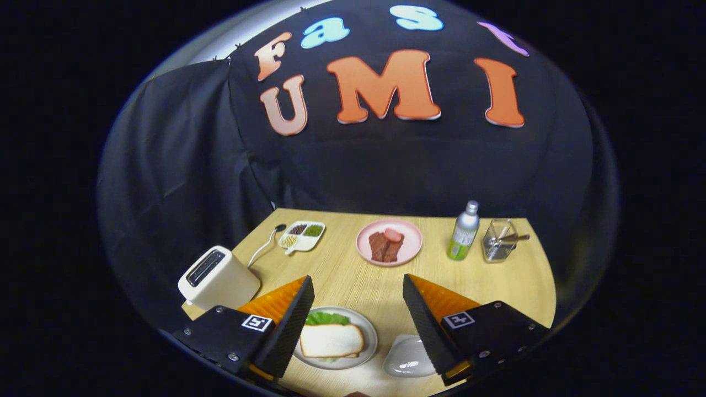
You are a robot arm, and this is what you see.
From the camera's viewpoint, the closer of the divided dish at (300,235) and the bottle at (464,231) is the bottle.
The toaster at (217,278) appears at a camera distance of 11.6in.
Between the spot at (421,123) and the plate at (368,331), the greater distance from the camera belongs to the spot at (421,123).
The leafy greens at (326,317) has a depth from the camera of 12.9in.
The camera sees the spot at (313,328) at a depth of 11.6in.
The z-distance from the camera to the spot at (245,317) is 2.4in.
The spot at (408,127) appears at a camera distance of 18.3in.
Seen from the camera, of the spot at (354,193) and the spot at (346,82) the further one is the spot at (354,193).
